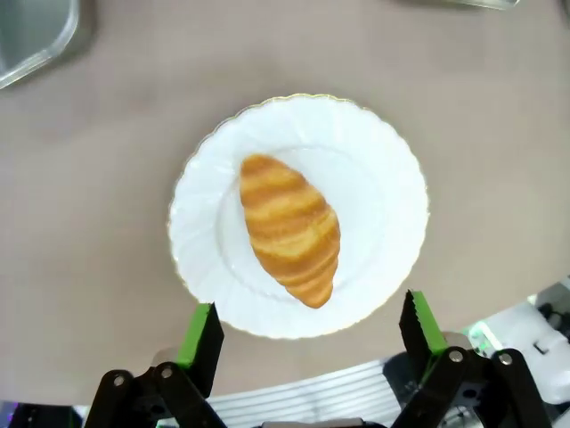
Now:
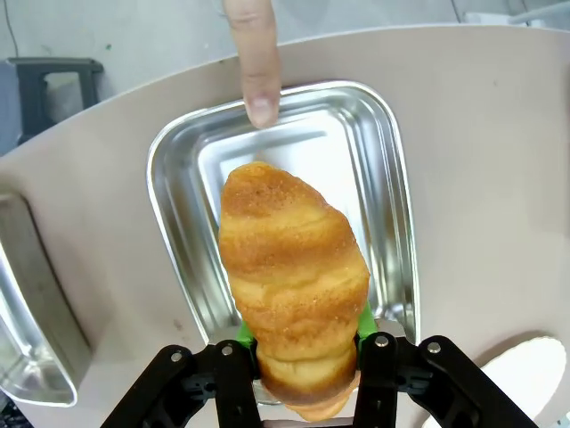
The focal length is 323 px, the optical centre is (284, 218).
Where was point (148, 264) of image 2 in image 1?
out of view
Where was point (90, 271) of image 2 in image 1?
out of view
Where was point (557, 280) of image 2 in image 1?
[358, 29]
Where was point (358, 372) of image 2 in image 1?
on the gripper
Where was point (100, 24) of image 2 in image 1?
out of view
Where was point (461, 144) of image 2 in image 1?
out of view
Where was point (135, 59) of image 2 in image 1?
out of view
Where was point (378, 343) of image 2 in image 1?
on the gripper
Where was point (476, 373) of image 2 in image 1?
on the gripper
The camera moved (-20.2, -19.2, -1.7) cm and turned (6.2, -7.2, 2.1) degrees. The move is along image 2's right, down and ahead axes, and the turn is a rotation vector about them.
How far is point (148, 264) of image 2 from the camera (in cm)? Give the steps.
In image 1: out of view, so can't triangulate
Depth ≈ 22.2 cm
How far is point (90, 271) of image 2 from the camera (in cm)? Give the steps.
In image 1: out of view, so can't triangulate
Depth ≈ 22.2 cm
